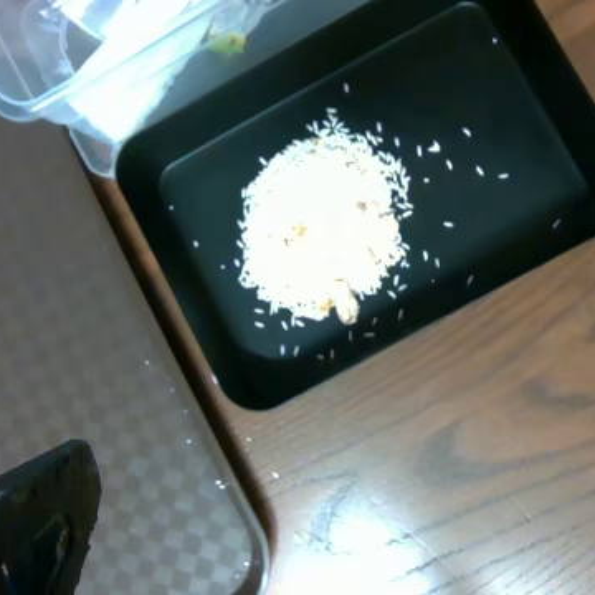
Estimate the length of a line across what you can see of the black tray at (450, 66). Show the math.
Real size ≈ 27.8 cm
Opposite edges: (171, 285), (572, 71)
Size in the image = √((572 - 171)² + (285 - 71)²) = 455 px
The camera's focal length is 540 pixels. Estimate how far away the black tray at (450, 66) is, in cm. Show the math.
Depth = focal length · real size / size in the image = 540 · 27.8 / 455 = 33.0 cm
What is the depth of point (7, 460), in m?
0.362
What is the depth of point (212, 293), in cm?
35.6
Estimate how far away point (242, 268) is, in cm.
35.5
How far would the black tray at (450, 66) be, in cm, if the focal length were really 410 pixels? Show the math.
Depth = focal length · real size / size in the image = 410 · 27.8 / 455 = 25.1 cm
